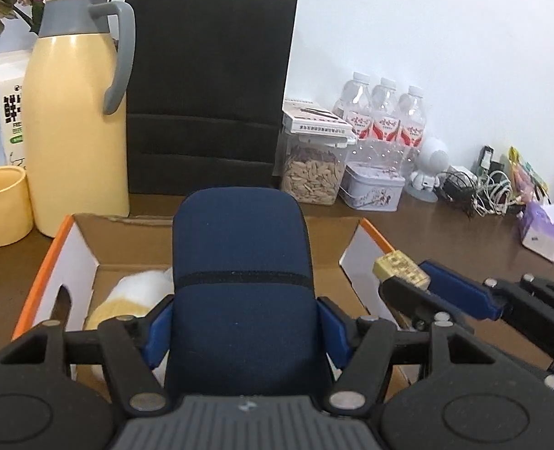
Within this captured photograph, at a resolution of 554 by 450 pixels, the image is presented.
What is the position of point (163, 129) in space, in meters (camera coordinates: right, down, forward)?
(-0.168, -0.144, 0.478)

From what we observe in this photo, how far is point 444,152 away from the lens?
0.65 meters

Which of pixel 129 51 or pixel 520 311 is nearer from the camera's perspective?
pixel 520 311

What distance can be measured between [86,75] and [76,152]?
0.09m

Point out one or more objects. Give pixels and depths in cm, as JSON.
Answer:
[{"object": "black paper bag", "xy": [209, 96], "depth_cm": 47.1}, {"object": "small tin", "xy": [374, 187], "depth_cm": 57.3}, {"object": "orange edge there", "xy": [378, 236], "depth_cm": 36.4}, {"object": "cardboard box", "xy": [69, 265], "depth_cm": 26.8}, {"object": "dark navy pouch", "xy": [242, 260], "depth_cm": 14.7}, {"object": "yellow thermos jug", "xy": [72, 118], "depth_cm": 31.0}]

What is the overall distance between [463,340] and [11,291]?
389 mm

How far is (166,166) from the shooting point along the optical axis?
1.655 ft

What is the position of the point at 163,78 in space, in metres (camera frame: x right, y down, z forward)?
(-0.162, -0.215, 0.445)

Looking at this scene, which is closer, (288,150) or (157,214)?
(157,214)

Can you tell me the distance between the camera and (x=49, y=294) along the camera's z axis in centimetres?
22.0

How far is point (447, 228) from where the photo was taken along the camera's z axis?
1.932 ft

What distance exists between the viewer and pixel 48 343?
0.07 meters

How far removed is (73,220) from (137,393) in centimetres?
29.7

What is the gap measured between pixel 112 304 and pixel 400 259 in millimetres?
203

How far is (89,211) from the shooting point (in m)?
0.37

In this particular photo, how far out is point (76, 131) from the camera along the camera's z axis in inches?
12.52

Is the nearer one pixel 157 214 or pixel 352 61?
pixel 157 214

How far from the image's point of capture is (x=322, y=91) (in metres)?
0.61
